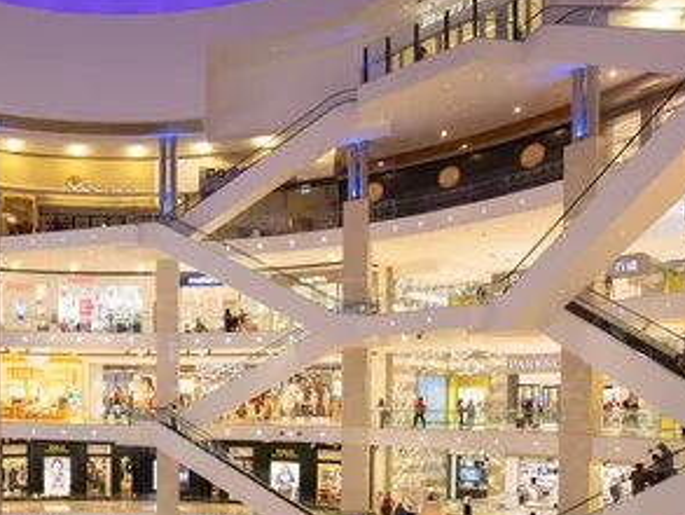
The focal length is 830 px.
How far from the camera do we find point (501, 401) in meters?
25.7

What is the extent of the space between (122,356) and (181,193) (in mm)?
5630

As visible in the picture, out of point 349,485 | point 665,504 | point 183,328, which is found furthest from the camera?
point 183,328

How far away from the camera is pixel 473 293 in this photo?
670 inches

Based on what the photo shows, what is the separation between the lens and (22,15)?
19.9 m

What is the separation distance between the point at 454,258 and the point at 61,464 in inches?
521

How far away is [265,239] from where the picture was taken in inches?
843

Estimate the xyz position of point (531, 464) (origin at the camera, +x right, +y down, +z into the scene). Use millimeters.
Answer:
(5643, 6328, 26150)

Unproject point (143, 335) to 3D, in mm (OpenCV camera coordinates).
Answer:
(-5396, 2122, 21896)

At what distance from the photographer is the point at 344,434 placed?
2001cm

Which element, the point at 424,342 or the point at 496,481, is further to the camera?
the point at 496,481

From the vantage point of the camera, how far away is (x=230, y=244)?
20.3 metres

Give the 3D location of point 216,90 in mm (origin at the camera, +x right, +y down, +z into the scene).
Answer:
(-3376, -4421, 21951)

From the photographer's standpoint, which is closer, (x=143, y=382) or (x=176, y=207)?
(x=176, y=207)

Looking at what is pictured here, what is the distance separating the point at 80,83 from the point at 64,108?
2.62 feet

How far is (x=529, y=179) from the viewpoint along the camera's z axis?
18.7 m

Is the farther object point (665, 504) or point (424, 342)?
point (424, 342)

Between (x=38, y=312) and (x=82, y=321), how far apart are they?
5.46ft

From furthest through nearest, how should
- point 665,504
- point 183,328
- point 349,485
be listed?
point 183,328 → point 349,485 → point 665,504

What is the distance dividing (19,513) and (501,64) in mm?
16267

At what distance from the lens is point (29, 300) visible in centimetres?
2558

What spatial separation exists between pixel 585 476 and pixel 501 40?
808 cm

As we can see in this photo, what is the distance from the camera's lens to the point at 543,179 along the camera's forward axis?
60.0 ft
